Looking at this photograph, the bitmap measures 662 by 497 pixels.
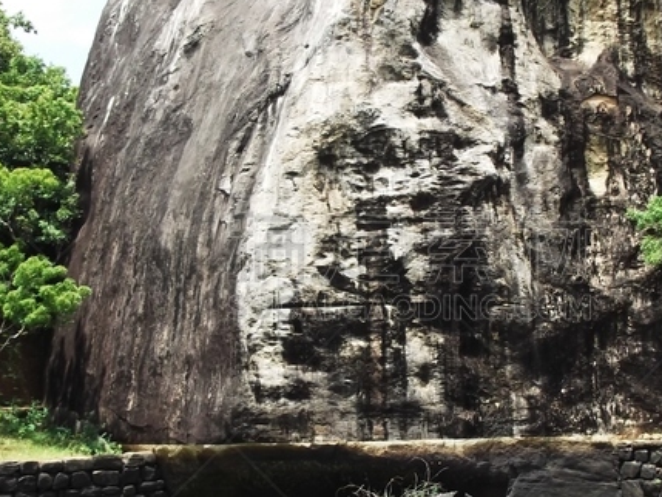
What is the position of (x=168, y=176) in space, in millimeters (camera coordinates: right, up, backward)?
(-2692, 1196, -18500)

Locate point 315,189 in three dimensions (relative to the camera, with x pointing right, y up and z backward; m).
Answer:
(-0.22, 0.86, -15.96)

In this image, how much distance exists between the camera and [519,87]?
1676cm

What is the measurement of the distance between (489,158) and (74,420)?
26.9 feet

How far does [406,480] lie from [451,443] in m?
0.79

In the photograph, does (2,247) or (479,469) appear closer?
(479,469)

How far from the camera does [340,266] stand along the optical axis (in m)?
15.6

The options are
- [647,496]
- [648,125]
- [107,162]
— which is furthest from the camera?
[107,162]

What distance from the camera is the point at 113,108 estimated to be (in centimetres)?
2120

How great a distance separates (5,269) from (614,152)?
404 inches

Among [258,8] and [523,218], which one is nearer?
[523,218]

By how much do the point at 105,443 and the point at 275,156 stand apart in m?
5.20

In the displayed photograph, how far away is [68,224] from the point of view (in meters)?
21.2

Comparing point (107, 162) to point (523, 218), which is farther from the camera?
point (107, 162)

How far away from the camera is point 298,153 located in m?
16.2

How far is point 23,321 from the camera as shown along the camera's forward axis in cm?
1802

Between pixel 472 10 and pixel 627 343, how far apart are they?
18.7 ft

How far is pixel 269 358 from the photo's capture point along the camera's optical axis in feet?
50.2

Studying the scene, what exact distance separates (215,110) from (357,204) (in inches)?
144

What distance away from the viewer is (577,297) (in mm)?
16110

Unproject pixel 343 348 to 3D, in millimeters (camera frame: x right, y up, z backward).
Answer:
(178, -1399, -15339)

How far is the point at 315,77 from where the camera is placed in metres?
16.6

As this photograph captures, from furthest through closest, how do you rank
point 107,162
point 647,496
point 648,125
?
point 107,162 → point 648,125 → point 647,496
